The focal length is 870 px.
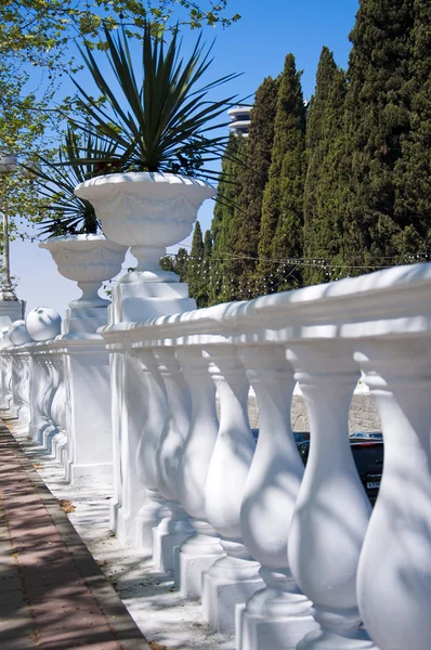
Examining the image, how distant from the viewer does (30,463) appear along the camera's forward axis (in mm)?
7230

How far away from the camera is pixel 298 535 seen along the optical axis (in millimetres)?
2020

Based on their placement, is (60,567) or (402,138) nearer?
(60,567)

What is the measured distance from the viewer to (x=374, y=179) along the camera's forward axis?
81.2 ft

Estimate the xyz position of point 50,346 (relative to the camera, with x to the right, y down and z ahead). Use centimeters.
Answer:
(-139, 18, 730)

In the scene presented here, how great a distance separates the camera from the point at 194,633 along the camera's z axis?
2953 mm

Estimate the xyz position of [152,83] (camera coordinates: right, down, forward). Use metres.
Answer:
(-0.33, -1.26, 4.52)

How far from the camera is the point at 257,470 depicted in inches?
95.0

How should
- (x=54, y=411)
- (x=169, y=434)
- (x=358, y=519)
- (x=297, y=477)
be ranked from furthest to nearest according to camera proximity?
(x=54, y=411)
(x=169, y=434)
(x=297, y=477)
(x=358, y=519)

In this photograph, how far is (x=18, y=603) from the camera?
327 centimetres

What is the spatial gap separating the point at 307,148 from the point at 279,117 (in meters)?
2.36

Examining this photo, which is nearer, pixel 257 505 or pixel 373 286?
pixel 373 286

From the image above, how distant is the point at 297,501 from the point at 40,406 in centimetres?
714

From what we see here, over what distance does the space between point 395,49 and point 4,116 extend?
14.8 metres

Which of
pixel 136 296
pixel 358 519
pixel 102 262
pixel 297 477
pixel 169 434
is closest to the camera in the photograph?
pixel 358 519

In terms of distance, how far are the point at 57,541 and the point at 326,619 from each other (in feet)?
7.98

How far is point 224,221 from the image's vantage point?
45.4 metres

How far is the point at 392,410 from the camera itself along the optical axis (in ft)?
5.56

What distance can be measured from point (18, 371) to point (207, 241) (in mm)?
42799

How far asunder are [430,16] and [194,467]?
903 inches

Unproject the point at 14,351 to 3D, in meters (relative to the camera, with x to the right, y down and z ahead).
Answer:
(-2.85, 0.38, 12.27)

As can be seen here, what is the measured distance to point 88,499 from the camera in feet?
18.5

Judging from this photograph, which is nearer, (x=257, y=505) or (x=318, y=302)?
(x=318, y=302)
